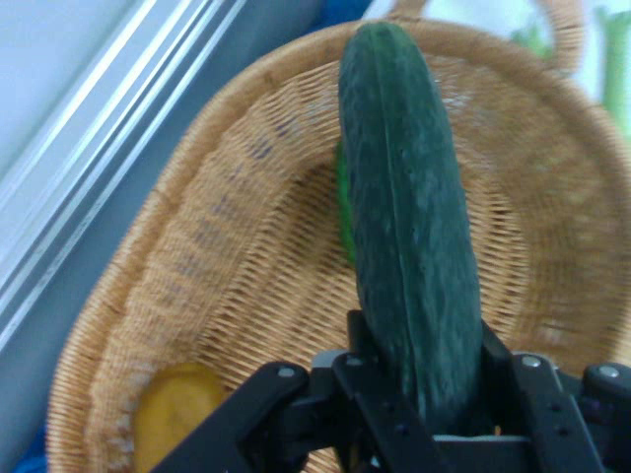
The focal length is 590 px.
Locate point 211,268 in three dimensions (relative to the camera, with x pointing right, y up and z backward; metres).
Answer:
(-0.063, -0.020, -0.360)

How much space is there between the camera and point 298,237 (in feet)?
1.223

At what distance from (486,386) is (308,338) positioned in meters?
0.227

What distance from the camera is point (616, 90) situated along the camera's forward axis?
0.368m

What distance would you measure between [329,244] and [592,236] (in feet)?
0.493

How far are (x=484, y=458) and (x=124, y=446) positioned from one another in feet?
0.882

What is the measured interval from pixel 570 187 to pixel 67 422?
0.300 m

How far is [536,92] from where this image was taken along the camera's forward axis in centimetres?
34.2

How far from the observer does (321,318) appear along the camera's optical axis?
365 mm

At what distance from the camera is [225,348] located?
1.186 feet

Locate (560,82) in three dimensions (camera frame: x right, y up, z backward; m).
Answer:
(0.134, 0.084, -0.329)

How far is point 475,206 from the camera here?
1.248 feet

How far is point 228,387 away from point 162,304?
0.206ft

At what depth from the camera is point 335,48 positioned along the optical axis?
0.341m

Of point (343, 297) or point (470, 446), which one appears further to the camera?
point (343, 297)

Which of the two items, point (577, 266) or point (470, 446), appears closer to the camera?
point (470, 446)

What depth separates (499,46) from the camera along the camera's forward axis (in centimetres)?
33.5

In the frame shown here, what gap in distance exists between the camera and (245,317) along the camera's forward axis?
366 mm

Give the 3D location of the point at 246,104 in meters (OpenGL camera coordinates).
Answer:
(-0.039, 0.075, -0.341)

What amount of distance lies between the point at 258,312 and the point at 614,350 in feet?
0.640
